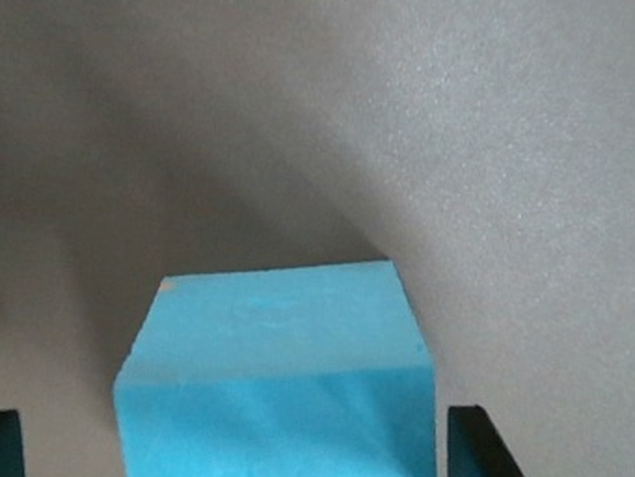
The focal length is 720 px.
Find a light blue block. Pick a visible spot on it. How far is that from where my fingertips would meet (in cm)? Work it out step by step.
Where the fingertips would meet: pixel (236, 418), depth ≈ 16.4 cm
Light blue block: pixel (272, 390), depth ≈ 13.5 cm
Forward = object depth - fingertip depth = 13.5 - 16.4 = -2.9 cm
Right of the fingertips ≈ 0.9 cm
Down from the fingertips ≈ -1.6 cm
Total distance = √(forward² + right² + down²) = √((-2.9)² + 0.9² + (-1.6)²) = 3.4 cm
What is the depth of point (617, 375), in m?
0.197
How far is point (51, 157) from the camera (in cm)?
18.4
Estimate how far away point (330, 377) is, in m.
0.135
